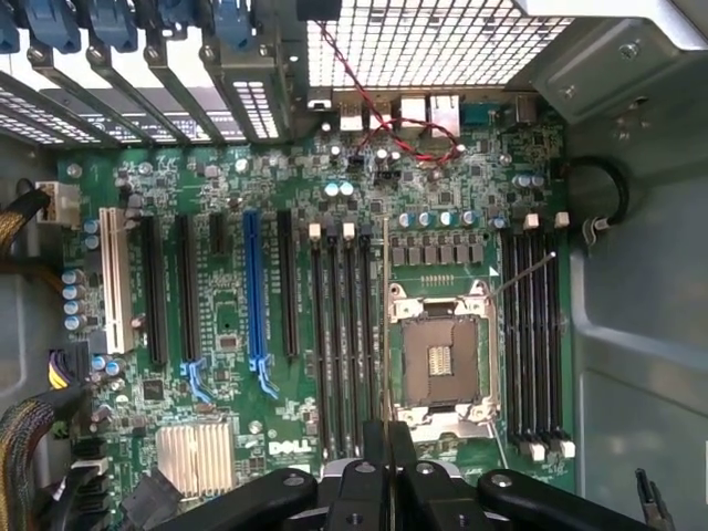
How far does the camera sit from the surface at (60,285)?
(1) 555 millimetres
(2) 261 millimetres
2
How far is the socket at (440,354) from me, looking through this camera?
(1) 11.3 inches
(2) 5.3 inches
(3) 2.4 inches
1
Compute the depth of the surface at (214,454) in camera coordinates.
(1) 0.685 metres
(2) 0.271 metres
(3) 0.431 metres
2
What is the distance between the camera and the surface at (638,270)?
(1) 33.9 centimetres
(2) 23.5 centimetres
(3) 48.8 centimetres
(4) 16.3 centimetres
2
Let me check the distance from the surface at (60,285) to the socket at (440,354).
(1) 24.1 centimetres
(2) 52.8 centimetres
1
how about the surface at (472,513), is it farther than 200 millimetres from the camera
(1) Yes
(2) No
2
